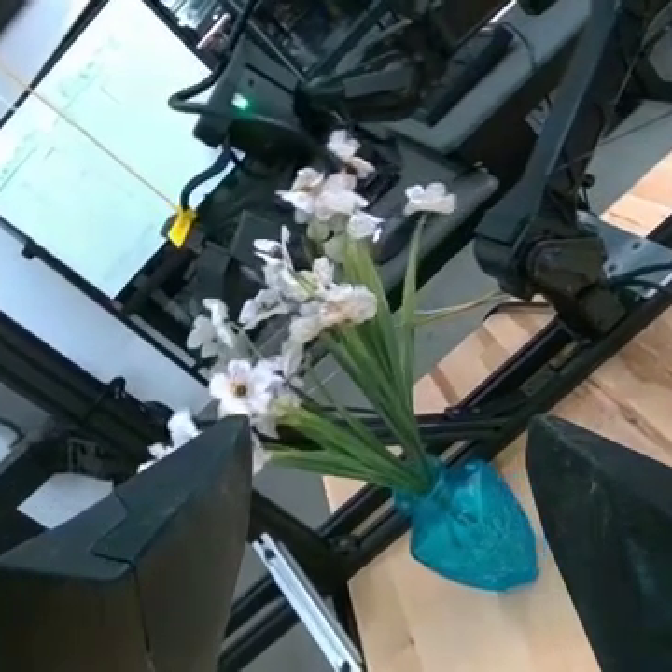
Query: Hey, can you tell whether the gripper is left or right of the yellow tag in this picture?
Result: Right.
Query: What displacement of the blue vase @ (473, 542), in camera-frame left/right, up/down and forward/back, would make it coincide with the yellow tag @ (187, 215)?
Result: Left 211 mm; up 240 mm; forward 15 mm.
